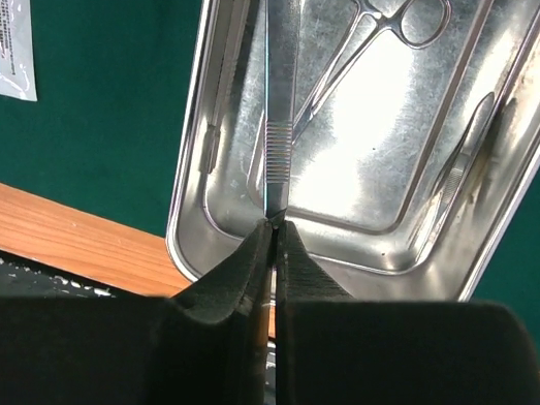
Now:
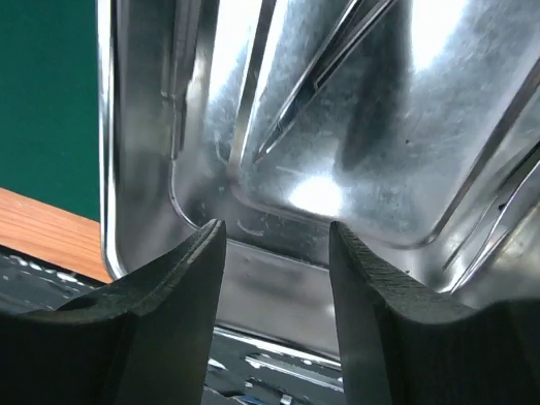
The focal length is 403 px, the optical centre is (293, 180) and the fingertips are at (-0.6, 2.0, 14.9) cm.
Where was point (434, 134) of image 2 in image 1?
[390, 142]
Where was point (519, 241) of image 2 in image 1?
[456, 218]
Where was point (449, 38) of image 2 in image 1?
[392, 80]
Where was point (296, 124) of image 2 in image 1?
[298, 141]
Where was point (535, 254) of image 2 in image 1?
[465, 227]
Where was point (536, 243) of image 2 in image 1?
[465, 218]
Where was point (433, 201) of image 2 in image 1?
[395, 192]
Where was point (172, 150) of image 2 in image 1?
[209, 166]
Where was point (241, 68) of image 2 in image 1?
[260, 105]
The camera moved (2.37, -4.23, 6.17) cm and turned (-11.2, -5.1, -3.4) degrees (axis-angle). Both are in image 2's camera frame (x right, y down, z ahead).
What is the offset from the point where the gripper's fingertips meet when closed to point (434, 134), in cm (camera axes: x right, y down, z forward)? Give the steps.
Match in image 1: (390, 142)
Lens distortion: small
Corrected for the turn = (390, 142) rotated by (11.2, 5.1, 3.4) degrees = (438, 65)
Shift in y = 65 - 134 = -69 px
Pixels from centre = 65 - 180 = -115 px
Depth = (focal length * move down - pixels from centre * move ahead) / shift = (403 * (-4.23) - (-115) * 6.17) / (-69) = (-1704.69 - (-709.55)) / (-69) = -995.14 / (-69) = 14.4 cm
Right of the camera = (x - centre x) * depth / focal length = (434 - 293) * 14.4 / 403 = 5.0 cm
Down from the camera = (y - centre y) * depth / focal length = (134 - 180) * 14.4 / 403 = -1.6 cm
Offset = (right, down, depth) - fingertips = (5.0, -1.6, 14.4) - (-0.6, 2.0, 14.9) = (5.6, -3.6, -0.5) cm
Is that point where the fingertips would close? no
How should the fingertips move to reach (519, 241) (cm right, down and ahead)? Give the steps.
Match in image 1: (456, 218)
Lens distortion: small
Corrected for the turn = (456, 218) rotated by (11.2, 5.1, 3.4) degrees = (499, 150)
Shift in y = 150 - 241 = -91 px
Pixels from centre = 150 - 180 = -30 px
Depth = (focal length * move down - pixels from centre * move ahead) / shift = (403 * (-4.23) - (-30) * 6.17) / (-91) = (-1704.69 - (-185.1)) / (-91) = -1519.59 / (-91) = 16.7 cm
Right of the camera ~ 9.5 cm
Down from the camera ~ 2.6 cm
Offset = (right, down, depth) - fingertips = (9.5, 2.6, 16.7) - (-0.6, 2.0, 14.9) = (10.1, 0.6, 1.8) cm
Is that point where the fingertips would close? no
